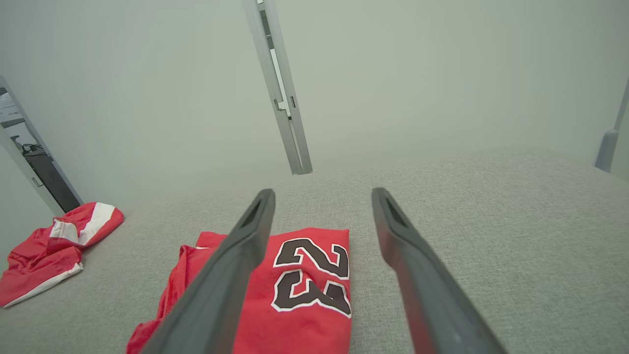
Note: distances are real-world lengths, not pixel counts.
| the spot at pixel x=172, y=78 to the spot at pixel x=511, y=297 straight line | 944 mm |
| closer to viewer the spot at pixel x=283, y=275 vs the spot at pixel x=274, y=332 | The spot at pixel x=274, y=332 |
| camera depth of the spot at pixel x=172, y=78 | 770 mm |
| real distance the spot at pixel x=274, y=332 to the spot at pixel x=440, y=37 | 775 mm |
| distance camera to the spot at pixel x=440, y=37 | 646 mm |
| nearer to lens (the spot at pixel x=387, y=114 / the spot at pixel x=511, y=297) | The spot at pixel x=511, y=297 |
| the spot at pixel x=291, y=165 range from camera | 865 mm |
